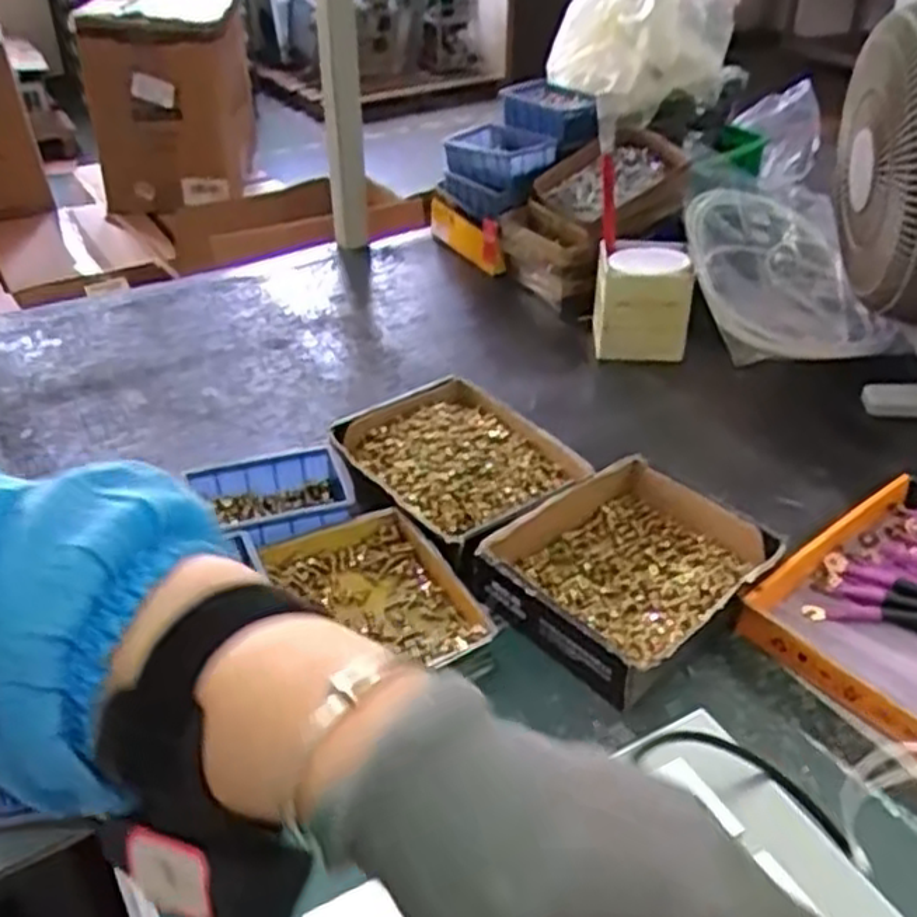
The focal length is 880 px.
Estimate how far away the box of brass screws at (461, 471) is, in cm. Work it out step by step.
Endpoints: (331, 429), (591, 471)
Real size: about 25.1 cm
Size in pixels = sqrt((591 - 331)^2 + (471 - 429)^2) = 263 px
Distance from the camera = focal length * real size / size in pixels = 880 * 25.1 / 263 = 84.0 cm
